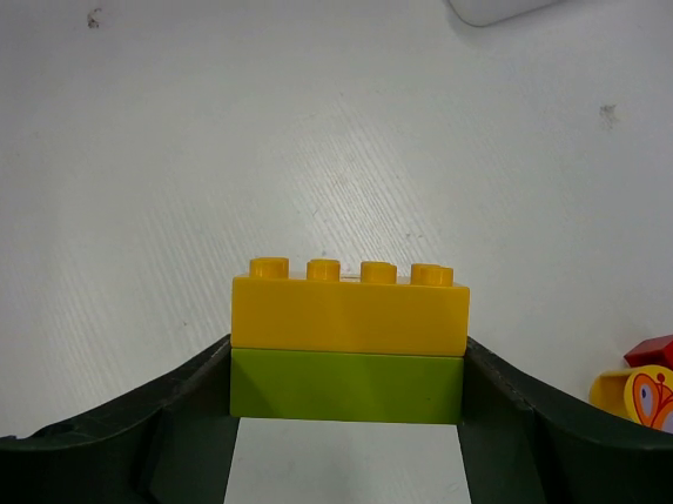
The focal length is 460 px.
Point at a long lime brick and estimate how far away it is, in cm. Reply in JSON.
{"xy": [281, 384], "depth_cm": 12.2}
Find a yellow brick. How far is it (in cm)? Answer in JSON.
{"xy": [375, 311], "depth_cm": 12.2}
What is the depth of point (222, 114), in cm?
29.1
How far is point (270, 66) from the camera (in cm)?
30.4
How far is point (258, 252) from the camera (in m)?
0.269
